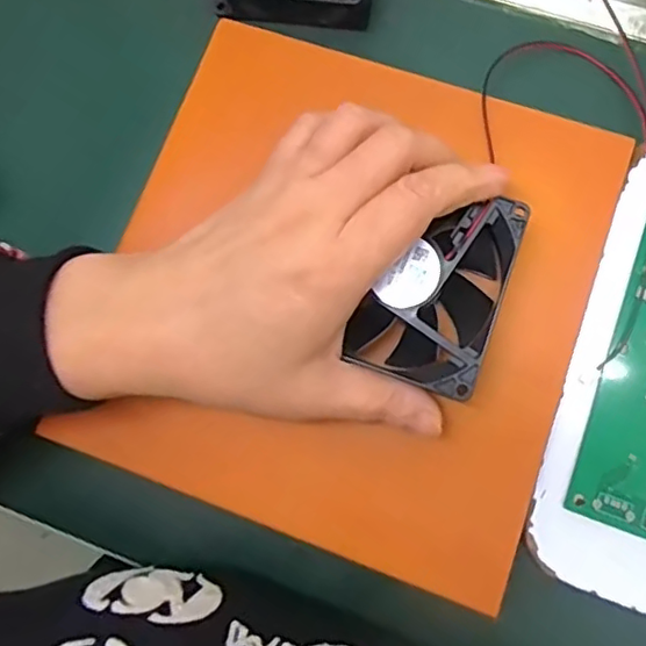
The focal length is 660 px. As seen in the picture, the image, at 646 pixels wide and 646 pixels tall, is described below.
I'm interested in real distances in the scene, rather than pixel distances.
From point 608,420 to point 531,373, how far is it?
0.04 m

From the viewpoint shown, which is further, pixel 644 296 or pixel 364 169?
pixel 644 296

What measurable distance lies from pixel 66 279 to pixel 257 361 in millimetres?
76

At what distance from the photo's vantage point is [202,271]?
240mm

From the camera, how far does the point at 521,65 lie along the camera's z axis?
11.49 inches

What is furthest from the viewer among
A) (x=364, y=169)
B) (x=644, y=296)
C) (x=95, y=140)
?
(x=95, y=140)

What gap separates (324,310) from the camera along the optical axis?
23.2 centimetres

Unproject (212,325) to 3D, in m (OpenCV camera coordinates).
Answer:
(-0.037, 0.000, 0.237)

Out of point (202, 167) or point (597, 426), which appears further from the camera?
point (202, 167)

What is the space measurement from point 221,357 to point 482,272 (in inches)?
4.33

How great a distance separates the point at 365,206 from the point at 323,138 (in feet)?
0.11

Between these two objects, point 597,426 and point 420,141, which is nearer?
point 420,141

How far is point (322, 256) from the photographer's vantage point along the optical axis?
22.9cm

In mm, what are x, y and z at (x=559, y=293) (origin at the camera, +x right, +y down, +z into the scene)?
(99, -12, 266)

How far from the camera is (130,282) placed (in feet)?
0.81

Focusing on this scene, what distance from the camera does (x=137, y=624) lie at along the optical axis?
0.782 ft

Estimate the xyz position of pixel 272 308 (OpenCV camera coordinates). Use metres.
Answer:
(-0.016, -0.006, 0.233)

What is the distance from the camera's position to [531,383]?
0.873ft

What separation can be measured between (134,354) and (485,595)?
157 mm

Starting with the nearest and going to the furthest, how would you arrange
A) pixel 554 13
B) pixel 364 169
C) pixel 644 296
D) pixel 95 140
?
1. pixel 364 169
2. pixel 644 296
3. pixel 554 13
4. pixel 95 140

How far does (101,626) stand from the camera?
23.6 cm

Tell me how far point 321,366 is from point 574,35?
0.655ft

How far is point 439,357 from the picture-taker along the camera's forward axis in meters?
0.26
